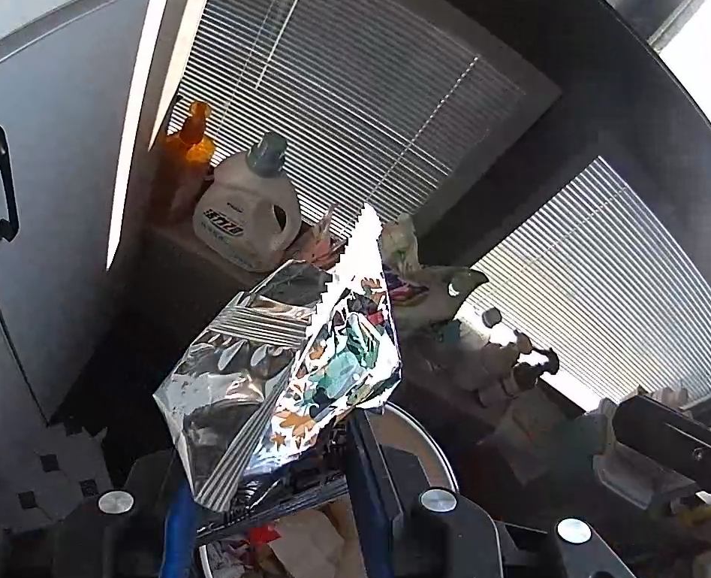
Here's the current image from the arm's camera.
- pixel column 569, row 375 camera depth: 36.5 inches.
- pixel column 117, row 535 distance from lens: 2.4 inches.
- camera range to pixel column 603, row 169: 23.3 inches.
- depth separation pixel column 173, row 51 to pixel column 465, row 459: 22.8 inches.
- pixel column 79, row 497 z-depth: 30.0 inches.
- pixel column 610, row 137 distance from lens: 21.5 inches.
